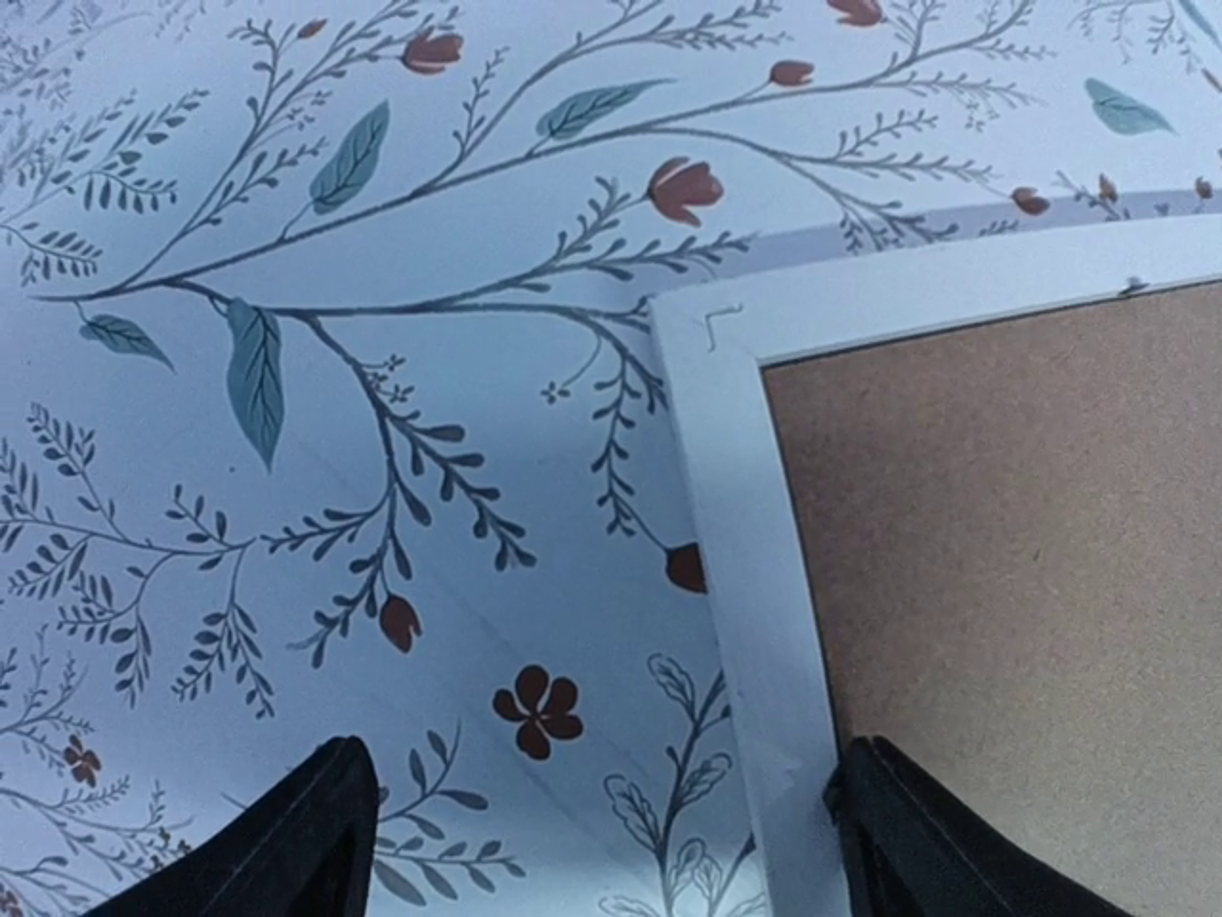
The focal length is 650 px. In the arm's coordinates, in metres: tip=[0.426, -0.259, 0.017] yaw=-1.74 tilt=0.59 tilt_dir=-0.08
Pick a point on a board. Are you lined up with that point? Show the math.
Board: pixel (1012, 554)
Going straight down, the gripper lands at: (613, 747)
Gap right in the picture: about 0.072 m
Gap up in the picture: about 0.033 m
Picture right, in the arm's axes = (cos(yaw), sin(yaw)) = (cos(-1.74), sin(-1.74)) = (-0.168, -0.986)
Picture up, in the arm's axes = (-sin(yaw), cos(yaw)) = (0.986, -0.168)
Move = gap right * picture right + gap up * picture up = 0.072 * (-0.168, -0.986) + 0.033 * (0.986, -0.168) = (0.020, -0.077) m
Target = tip + move = (0.426, -0.259) + (0.020, -0.077) = (0.446, -0.336) m
Length of the move = sqrt(0.020^2 + (-0.077)^2) = 0.080 m
Lined up (within 0.02 m)? 0.080 >= 0.02, so no
